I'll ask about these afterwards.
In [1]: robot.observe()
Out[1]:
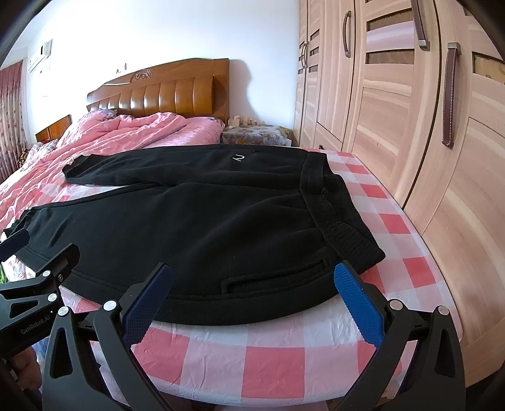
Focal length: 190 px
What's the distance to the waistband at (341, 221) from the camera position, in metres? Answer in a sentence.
The distance between the camera and the waistband at (341, 221) comes out to 0.264 m.
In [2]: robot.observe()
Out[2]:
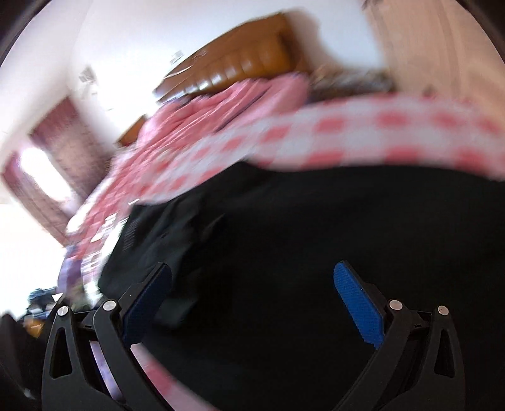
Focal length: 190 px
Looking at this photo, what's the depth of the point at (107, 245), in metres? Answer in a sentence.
Seen from the camera, the point at (107, 245) lies at a depth of 0.432 m.
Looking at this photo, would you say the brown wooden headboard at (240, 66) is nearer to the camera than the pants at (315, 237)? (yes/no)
no
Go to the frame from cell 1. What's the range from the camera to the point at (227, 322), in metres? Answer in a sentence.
The estimated depth of the point at (227, 322) from the camera is 0.171 m.
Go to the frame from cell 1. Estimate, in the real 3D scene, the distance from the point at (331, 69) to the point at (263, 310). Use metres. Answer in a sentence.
From the point at (331, 69) to the point at (263, 310) it is 0.940 m.
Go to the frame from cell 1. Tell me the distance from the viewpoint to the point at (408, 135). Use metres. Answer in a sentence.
Measured from the camera, the point at (408, 135) is 0.305 m away.
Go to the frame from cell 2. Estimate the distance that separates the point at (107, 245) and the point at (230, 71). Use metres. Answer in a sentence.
A string stretched from the point at (107, 245) to the point at (230, 71) would measure 1.555 m.
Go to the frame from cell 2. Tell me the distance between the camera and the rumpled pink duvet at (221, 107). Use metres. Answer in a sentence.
Seen from the camera, the rumpled pink duvet at (221, 107) lies at a depth of 0.984 m.
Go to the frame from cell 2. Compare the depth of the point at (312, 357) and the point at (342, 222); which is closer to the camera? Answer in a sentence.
When the point at (312, 357) and the point at (342, 222) are compared by distance to the camera, the closer is the point at (312, 357).
